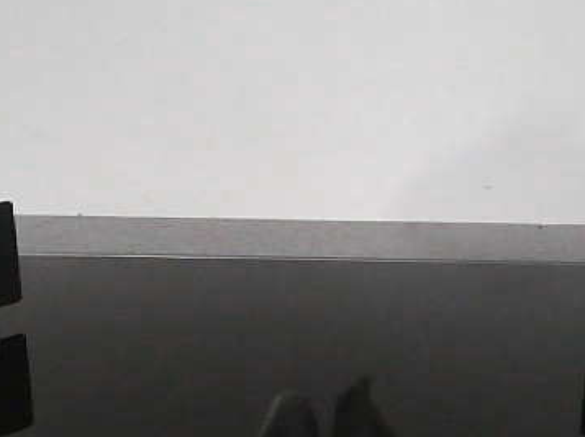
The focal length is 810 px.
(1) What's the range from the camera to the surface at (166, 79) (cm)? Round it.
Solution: 54 cm
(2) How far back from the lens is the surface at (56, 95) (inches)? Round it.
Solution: 22 in
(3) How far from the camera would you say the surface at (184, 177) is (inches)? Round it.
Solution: 22 in
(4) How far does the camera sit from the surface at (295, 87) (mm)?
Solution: 542 mm
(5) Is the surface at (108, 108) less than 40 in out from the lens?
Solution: yes
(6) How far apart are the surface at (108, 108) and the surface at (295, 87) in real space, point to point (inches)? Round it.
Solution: 5 in
